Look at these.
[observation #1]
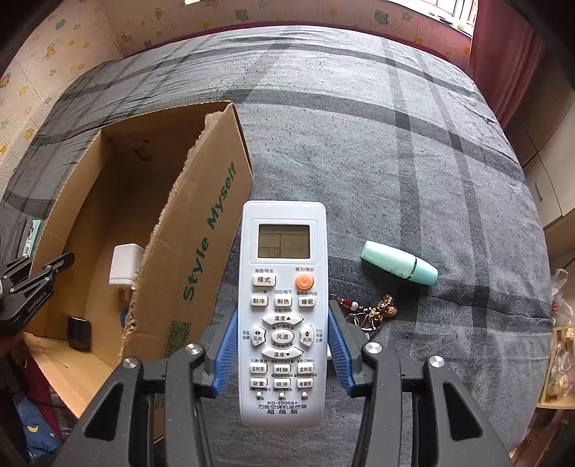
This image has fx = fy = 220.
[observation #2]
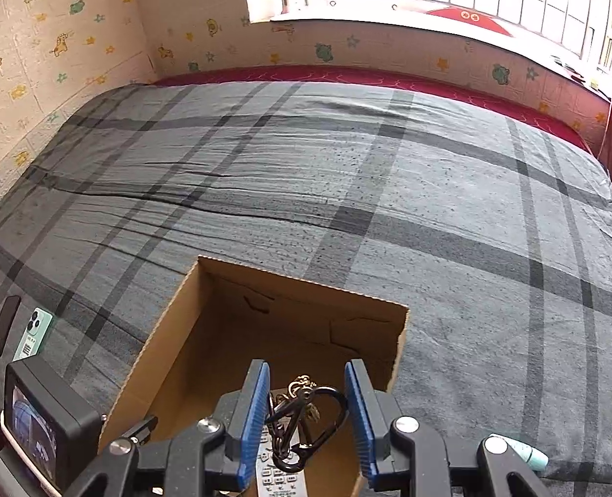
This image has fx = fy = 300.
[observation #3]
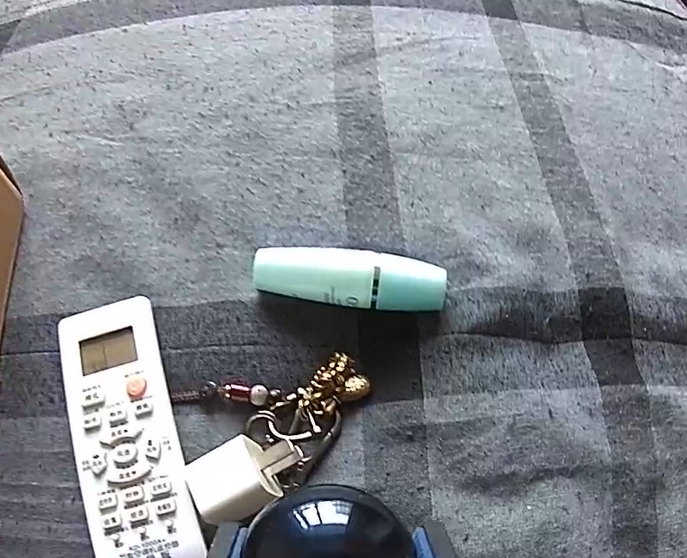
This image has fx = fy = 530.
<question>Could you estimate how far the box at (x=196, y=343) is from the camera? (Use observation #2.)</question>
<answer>Around 12.2 inches.</answer>
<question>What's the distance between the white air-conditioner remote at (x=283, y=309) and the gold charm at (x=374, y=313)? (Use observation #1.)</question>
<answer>Around 5.3 inches.</answer>
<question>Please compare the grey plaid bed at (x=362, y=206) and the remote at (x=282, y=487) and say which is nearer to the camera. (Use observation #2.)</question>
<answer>The remote.</answer>
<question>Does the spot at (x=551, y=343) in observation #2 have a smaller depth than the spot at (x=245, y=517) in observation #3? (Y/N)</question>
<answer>N.</answer>
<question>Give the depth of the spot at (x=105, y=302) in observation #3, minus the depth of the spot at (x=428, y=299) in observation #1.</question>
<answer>2.0 inches.</answer>
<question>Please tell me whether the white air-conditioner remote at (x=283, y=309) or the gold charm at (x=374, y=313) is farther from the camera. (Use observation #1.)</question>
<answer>The gold charm.</answer>
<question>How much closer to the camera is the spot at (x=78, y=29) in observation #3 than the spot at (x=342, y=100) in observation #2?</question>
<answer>14.4 inches.</answer>
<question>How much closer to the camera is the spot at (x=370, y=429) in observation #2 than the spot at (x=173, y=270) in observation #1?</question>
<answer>2.5 inches.</answer>
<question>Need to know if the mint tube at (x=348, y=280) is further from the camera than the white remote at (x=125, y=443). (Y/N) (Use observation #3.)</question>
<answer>Y.</answer>
